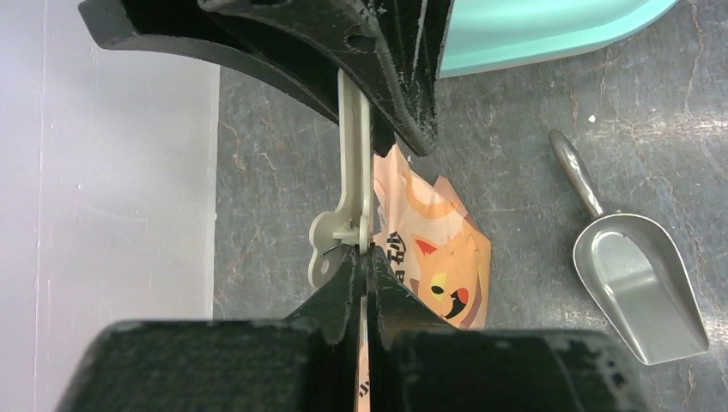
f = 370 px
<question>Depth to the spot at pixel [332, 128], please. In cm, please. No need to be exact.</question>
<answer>53 centimetres</answer>
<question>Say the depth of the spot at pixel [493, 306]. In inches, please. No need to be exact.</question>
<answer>17 inches</answer>
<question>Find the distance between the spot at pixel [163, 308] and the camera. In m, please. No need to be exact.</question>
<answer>0.57 metres</answer>
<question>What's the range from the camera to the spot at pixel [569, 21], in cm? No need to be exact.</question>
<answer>30 centimetres</answer>
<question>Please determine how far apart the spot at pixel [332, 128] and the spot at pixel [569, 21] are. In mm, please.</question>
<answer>317 millimetres</answer>
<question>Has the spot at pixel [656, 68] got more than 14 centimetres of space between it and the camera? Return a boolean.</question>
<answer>True</answer>
